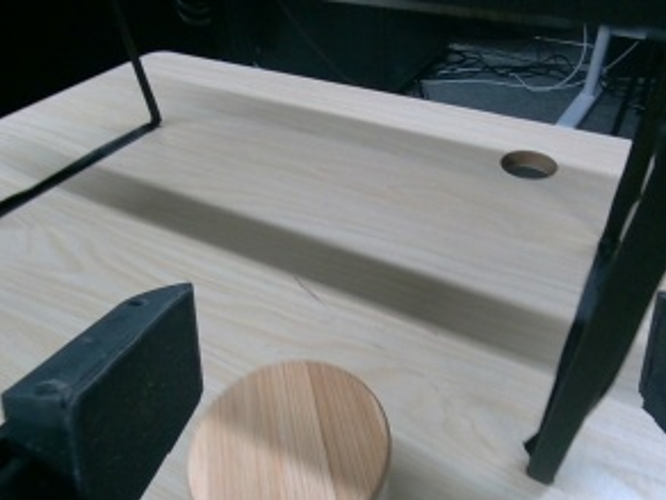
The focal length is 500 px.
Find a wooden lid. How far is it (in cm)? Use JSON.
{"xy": [290, 439], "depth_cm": 16.4}
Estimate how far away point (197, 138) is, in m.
0.499
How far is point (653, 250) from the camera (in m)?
0.130
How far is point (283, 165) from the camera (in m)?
0.455
